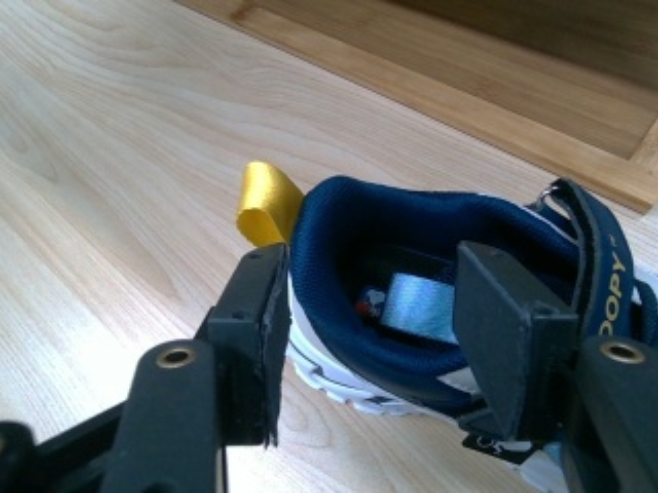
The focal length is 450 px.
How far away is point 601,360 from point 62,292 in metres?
0.289

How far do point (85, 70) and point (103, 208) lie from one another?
0.495 feet

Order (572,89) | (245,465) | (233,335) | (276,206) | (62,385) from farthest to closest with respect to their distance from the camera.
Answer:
(572,89) → (62,385) → (245,465) → (276,206) → (233,335)

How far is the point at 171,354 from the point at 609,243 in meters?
0.121

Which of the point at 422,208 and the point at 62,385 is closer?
the point at 422,208

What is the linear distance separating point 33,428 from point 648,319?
28.3 centimetres

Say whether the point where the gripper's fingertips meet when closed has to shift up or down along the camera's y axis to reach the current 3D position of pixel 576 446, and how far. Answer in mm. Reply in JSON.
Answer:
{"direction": "down", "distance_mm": 24}

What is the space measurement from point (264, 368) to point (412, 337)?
98 millimetres

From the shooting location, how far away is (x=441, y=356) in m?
0.132

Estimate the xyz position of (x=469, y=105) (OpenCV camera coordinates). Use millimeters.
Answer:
(86, -86, 272)

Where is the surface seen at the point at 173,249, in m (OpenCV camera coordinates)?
(-0.093, 0.002, 0.271)

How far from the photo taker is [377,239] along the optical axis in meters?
0.168

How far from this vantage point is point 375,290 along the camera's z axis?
17.3 cm

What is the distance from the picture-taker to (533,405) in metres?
0.072

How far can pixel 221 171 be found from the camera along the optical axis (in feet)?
0.960

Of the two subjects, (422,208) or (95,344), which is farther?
(95,344)

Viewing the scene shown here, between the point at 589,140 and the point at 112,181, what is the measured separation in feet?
0.987

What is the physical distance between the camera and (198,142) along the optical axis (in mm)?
309

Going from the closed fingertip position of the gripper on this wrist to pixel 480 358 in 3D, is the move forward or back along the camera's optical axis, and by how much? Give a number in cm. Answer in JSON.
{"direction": "back", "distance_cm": 2.6}

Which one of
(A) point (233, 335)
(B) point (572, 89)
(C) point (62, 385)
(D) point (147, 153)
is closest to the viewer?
(A) point (233, 335)

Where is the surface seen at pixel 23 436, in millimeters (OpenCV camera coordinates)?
(-38, 24, 56)

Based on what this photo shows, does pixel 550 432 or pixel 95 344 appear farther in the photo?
pixel 95 344

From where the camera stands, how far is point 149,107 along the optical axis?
33.4cm

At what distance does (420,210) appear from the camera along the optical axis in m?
0.158

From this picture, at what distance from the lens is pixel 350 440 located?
0.204m

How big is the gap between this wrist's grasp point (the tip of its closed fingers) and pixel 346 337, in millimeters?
37

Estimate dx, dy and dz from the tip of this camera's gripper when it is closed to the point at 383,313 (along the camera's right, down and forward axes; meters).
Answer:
(0.010, 0.018, 0.054)
